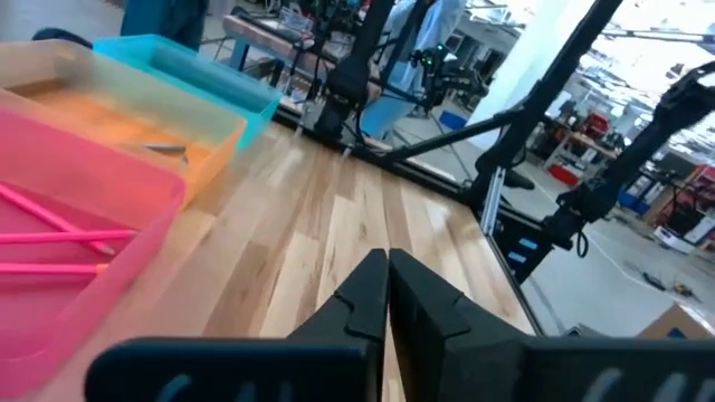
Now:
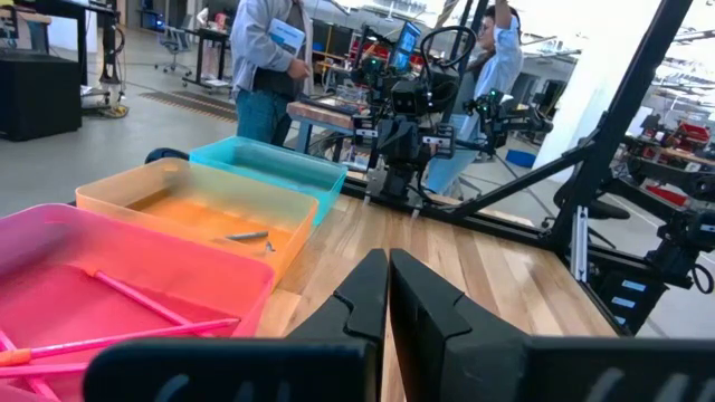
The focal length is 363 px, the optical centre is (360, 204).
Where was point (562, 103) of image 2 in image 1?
[499, 74]
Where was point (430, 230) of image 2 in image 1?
[359, 171]
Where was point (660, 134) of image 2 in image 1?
[573, 119]
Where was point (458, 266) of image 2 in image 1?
[381, 208]
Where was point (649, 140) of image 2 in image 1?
[563, 122]
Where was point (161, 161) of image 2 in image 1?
[54, 42]
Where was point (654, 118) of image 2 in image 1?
[570, 104]
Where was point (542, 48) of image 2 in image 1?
[491, 15]
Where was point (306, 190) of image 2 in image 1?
[234, 111]
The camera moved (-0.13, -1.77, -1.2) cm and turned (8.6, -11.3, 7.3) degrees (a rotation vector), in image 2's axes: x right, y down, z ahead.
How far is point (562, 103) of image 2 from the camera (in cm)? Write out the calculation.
Same point in image 1: (499, 74)
Lens distortion: small
Without the rotation = (499, 74) rotated by (-8.6, 11.3, -7.3) degrees = (564, 102)
Parallax in x = 564 - 562 = 2 px, too small to triangulate
Depth by eye ~ 396.2 cm
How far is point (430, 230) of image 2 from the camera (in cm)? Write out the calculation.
Same point in image 1: (359, 171)
Lens distortion: small
Without the rotation = (359, 171) rotated by (-8.6, 11.3, -7.3) degrees = (431, 221)
Parallax in y = 221 - 230 = -9 px, too small to triangulate
Depth by eye ~ 70.8 cm
